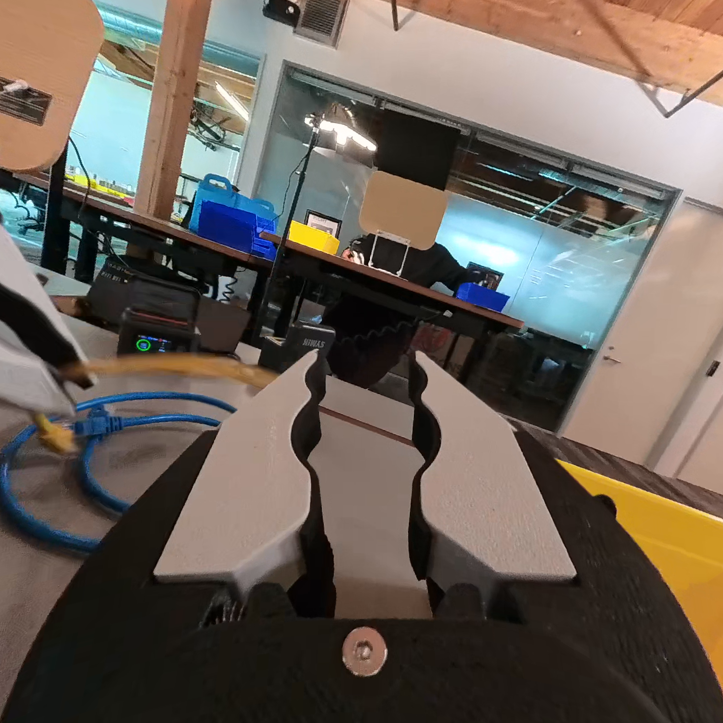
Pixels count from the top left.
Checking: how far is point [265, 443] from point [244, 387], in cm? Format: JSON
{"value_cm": 39.1}

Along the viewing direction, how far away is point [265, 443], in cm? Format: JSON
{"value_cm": 9.0}

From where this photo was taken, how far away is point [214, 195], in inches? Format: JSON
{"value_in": 83.7}

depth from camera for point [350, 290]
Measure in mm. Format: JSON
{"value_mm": 1732}

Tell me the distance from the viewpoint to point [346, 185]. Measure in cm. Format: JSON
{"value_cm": 384.3}

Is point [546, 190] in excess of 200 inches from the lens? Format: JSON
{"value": false}

